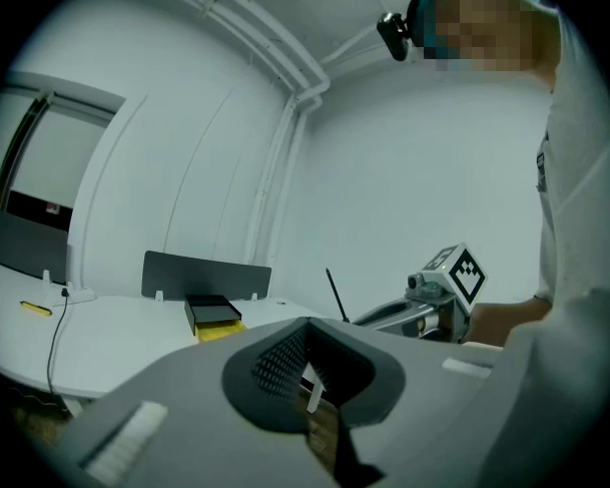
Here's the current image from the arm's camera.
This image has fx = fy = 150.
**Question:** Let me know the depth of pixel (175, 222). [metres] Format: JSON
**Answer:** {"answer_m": 0.713}

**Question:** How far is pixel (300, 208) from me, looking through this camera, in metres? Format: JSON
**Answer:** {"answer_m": 1.354}

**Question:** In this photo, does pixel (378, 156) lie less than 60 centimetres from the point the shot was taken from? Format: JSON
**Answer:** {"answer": false}

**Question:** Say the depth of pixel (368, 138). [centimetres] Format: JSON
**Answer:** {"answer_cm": 107.8}

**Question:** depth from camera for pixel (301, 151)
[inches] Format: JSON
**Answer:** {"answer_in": 57.1}

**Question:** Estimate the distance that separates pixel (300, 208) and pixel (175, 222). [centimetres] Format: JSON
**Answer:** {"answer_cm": 97.5}

